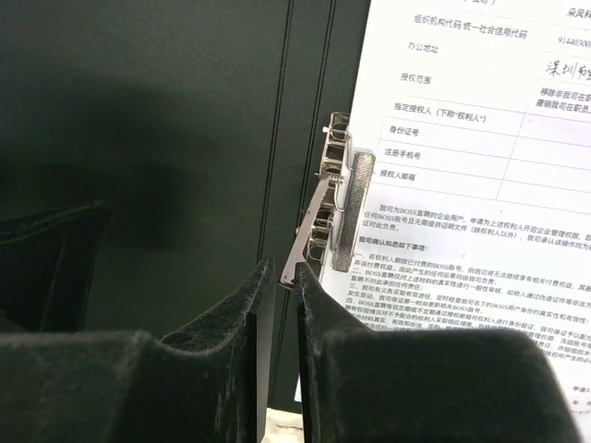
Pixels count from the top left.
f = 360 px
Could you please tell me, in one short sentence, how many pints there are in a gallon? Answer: There are eight pints in a gallon.
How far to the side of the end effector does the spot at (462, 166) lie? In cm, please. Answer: 9.2 cm to the right
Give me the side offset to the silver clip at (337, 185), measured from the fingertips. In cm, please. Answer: 2.7 cm to the right
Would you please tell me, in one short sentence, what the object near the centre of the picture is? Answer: It is a silver metal clip.
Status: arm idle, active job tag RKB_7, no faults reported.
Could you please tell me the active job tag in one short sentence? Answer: The active job tag is RKB_7.
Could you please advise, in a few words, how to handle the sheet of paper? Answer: Gently, without creasing or tearing it.
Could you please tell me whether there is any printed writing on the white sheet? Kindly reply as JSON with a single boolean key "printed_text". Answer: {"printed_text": true}
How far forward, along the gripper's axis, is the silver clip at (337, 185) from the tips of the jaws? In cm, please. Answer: 5.9 cm
